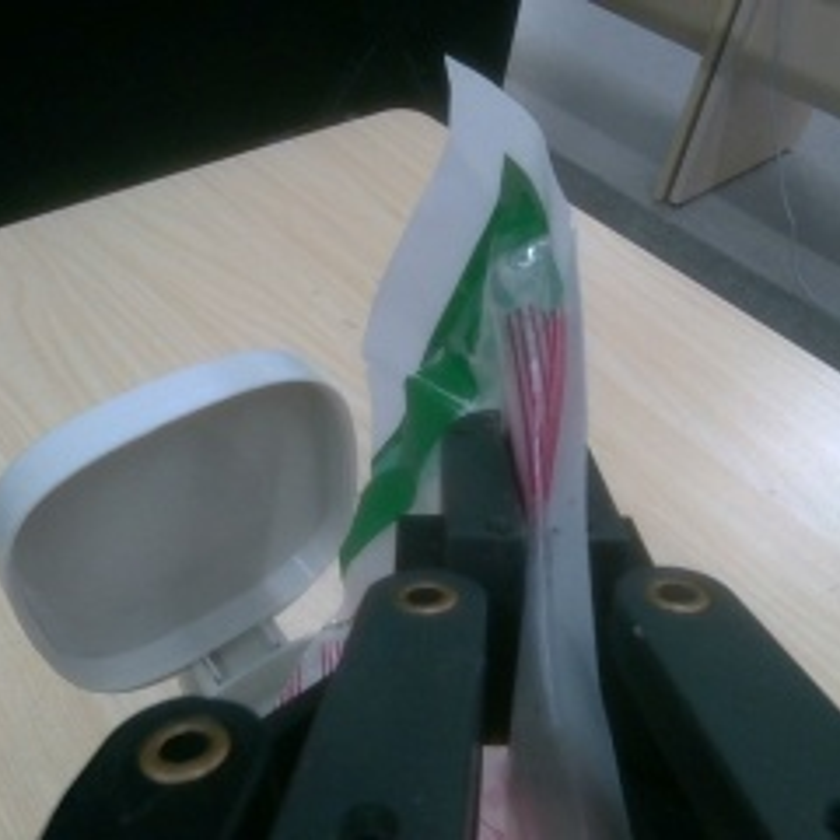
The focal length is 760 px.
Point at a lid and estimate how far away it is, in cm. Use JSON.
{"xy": [169, 516], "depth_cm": 15.0}
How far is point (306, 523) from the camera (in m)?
0.18
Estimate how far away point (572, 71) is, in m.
2.35
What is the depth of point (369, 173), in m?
0.53
